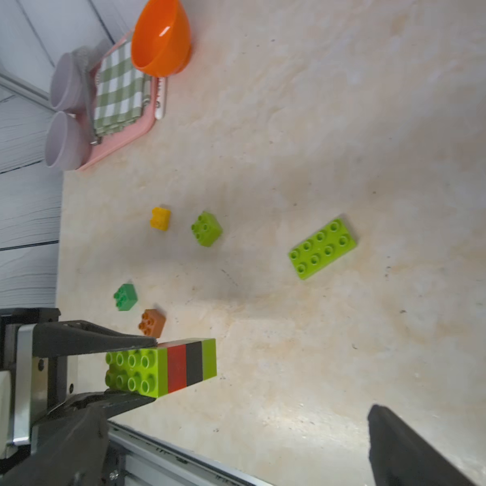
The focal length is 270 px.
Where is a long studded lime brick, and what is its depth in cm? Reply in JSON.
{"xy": [330, 244], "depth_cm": 27.1}
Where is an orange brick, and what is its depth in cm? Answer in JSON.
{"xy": [152, 319], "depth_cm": 40.7}
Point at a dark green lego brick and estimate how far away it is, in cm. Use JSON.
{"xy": [125, 296], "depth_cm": 45.5}
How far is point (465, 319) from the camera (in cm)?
21.4
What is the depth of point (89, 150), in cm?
59.3
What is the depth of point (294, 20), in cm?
33.1
